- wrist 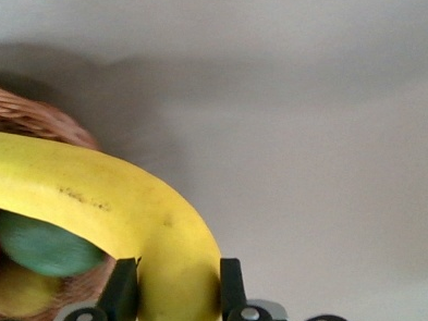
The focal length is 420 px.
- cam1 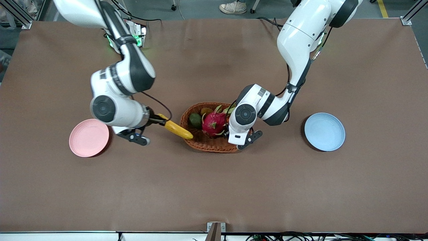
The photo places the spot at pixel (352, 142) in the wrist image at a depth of 35.2 centimetres.
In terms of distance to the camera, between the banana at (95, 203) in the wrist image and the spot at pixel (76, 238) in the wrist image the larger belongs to the spot at pixel (76, 238) in the wrist image.
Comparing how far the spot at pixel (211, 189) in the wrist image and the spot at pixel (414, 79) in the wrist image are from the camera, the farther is the spot at pixel (211, 189) in the wrist image.
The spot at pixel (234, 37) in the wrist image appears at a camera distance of 31.0 centimetres.
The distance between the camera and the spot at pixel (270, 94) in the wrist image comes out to 33.2 centimetres.
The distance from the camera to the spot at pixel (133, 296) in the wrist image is 15.1 centimetres.
